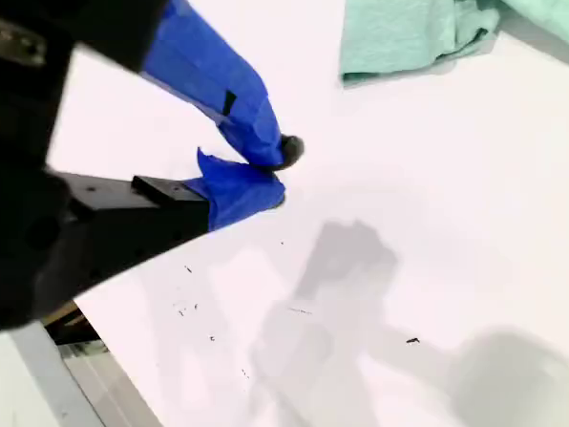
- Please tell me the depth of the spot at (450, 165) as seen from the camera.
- 133mm
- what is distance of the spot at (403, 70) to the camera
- 144mm
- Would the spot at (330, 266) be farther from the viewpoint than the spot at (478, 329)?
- yes
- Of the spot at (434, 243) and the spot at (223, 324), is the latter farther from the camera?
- yes
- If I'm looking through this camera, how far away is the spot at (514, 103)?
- 121mm
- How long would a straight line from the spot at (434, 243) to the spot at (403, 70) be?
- 68mm
